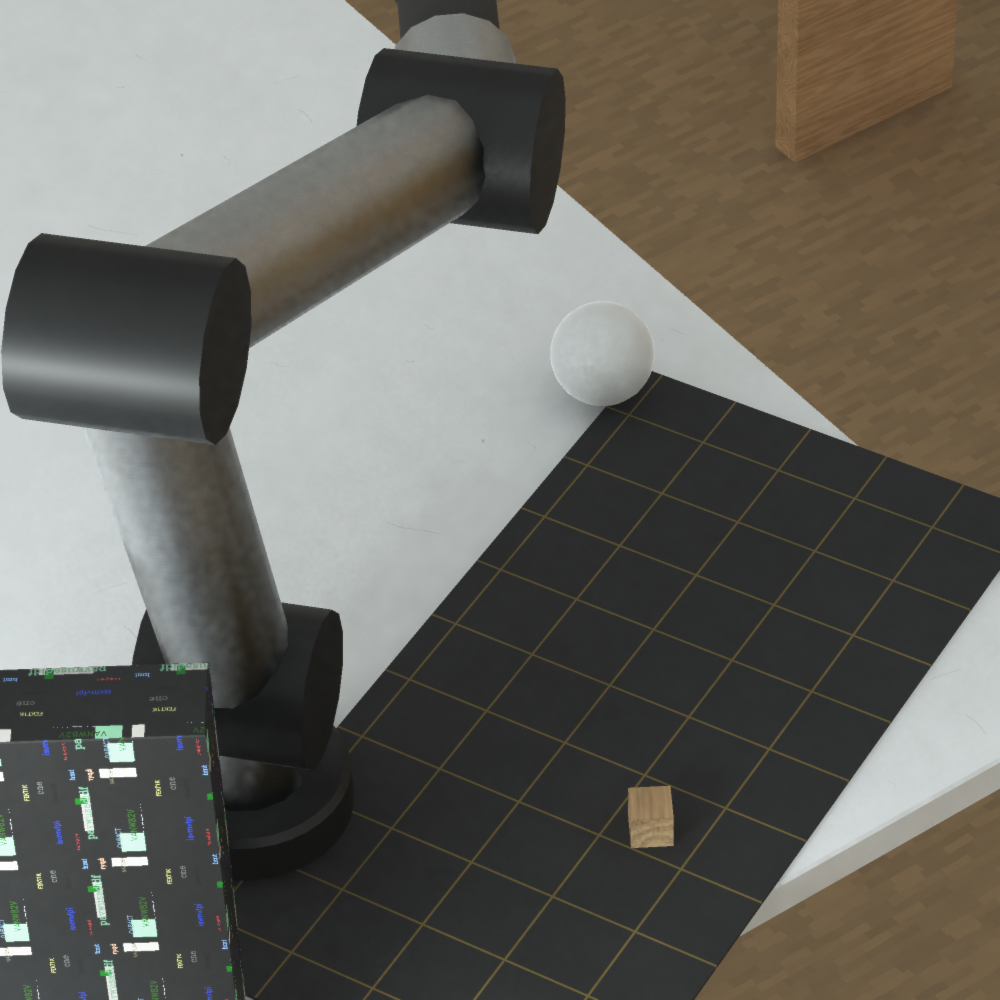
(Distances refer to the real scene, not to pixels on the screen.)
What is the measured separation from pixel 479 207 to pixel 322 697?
292 millimetres

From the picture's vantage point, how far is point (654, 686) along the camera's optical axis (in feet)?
8.294

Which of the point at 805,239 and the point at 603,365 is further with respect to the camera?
the point at 805,239

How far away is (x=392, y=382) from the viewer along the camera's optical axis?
2.737 meters

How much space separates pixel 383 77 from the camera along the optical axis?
91.75 inches

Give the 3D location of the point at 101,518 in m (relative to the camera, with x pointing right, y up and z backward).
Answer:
(-0.250, -0.012, -2.652)

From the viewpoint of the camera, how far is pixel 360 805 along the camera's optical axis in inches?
97.04

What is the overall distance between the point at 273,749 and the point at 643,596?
322 millimetres

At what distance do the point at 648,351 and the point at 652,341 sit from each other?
0.044 feet

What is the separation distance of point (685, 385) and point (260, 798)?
0.472 metres

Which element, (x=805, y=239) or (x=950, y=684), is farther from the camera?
(x=805, y=239)

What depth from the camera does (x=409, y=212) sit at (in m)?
2.245

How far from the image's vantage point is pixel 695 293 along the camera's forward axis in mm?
4188

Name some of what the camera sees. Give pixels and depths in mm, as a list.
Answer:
- ball (602, 353): 2664 mm

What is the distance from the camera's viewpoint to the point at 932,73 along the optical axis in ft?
14.359

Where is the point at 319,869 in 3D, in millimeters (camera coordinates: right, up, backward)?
(-104, -213, -2430)

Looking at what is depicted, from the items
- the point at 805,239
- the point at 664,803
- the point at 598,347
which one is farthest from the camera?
the point at 805,239

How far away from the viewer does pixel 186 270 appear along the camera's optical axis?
80.52 inches
